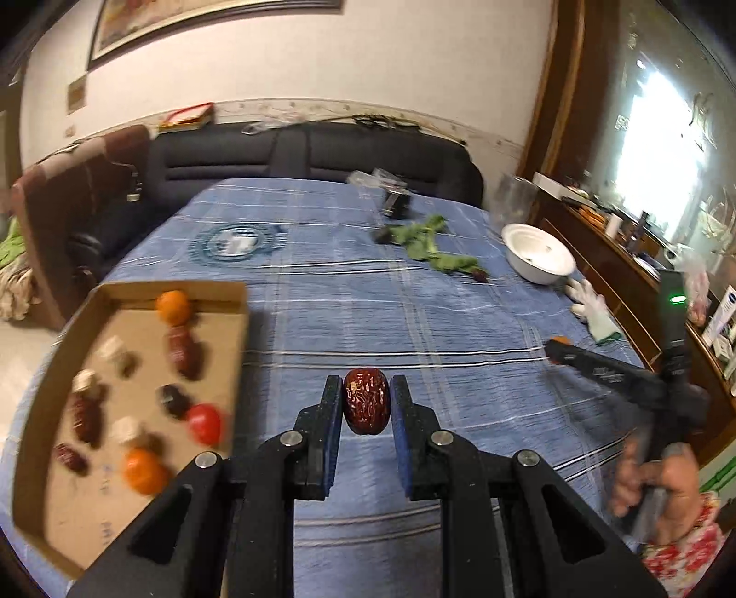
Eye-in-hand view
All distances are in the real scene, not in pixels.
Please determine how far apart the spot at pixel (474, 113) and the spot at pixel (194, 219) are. 1.521 m
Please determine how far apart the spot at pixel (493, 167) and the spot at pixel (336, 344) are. 1.619 m
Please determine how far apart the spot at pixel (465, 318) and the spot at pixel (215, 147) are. 1.390 m
